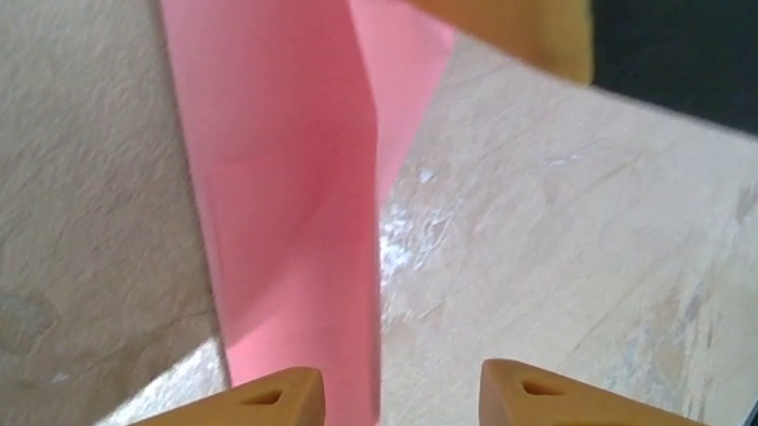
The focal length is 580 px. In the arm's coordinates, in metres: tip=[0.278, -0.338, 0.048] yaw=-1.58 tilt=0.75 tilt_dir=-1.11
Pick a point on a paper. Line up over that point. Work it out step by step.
Paper: at (280, 122)
Where the gripper would land: (299, 327)
Gap right in the image ≈ -0.004 m
Gap up in the image ≈ 0.041 m
Image right, in the arm's axes = (cos(yaw), sin(yaw)) = (cos(-1.58), sin(-1.58)) = (-0.009, -1.000)
Image up, in the arm's axes = (-sin(yaw), cos(yaw)) = (1.000, -0.009)
Move = gap right · image right + gap up · image up = -0.004 · (-0.009, -1.000) + 0.041 · (1.000, -0.009) = (0.041, 0.004) m
Target = tip + move = (0.278, -0.338) + (0.041, 0.004) = (0.319, -0.334) m
Distance to move = √(0.041² + 0.004²) = 0.041 m
Already lined up (within 0.02 m)? 0.041 ≥ 0.02, so no
